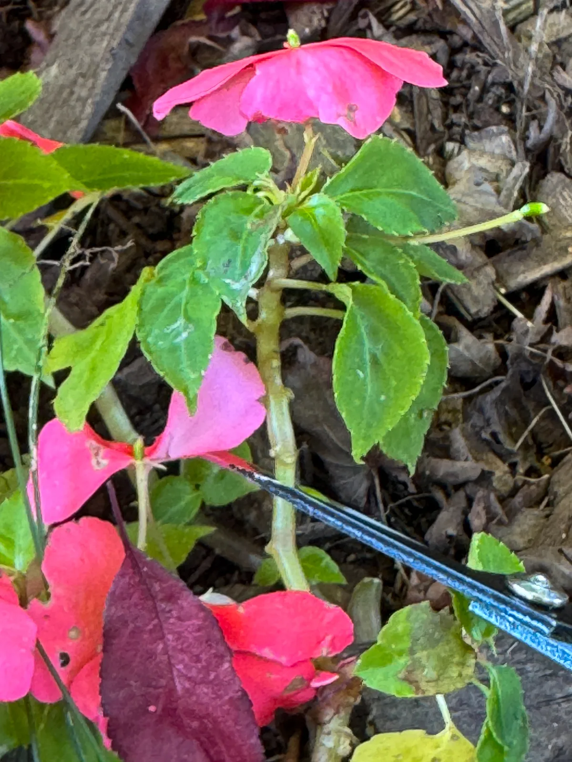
How long is the pink petal seen at (73,599), measured along its longest visible side?
2.8 cm
Can you estimate how wide the small green leaflet seen at (376,363) actually is?
1.4 cm
Estimate the distance between the camera and the plant stem seen at (278,417).
18.7 cm
Please, the length of the small green leaflet seen at (376,363)?
2.6 cm
